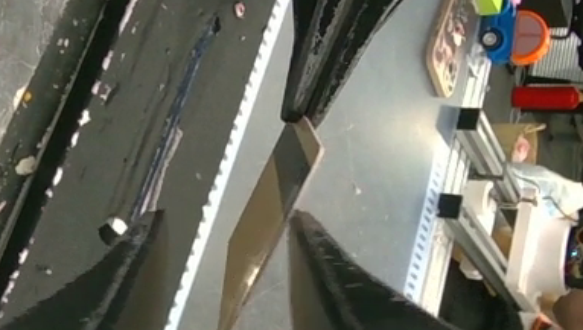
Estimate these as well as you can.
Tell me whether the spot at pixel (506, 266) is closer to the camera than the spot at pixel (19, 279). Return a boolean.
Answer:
False
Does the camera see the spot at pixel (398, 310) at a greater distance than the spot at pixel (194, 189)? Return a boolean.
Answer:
False
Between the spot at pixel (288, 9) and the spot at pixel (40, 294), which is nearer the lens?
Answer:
Of the spot at pixel (40, 294) and the spot at pixel (288, 9), nearest the camera position is the spot at pixel (40, 294).
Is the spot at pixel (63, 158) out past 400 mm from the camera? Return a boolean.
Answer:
False
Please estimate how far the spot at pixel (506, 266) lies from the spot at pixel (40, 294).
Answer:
From the spot at pixel (506, 266) to the spot at pixel (40, 294) it is 743 mm.
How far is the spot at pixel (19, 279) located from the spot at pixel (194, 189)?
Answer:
The 3D distance between the spot at pixel (19, 279) and the spot at pixel (194, 189) comes to 127 mm.
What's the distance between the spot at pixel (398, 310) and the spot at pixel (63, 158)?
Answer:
The real-world distance between the spot at pixel (398, 310) and the spot at pixel (63, 158) is approximately 264 mm.
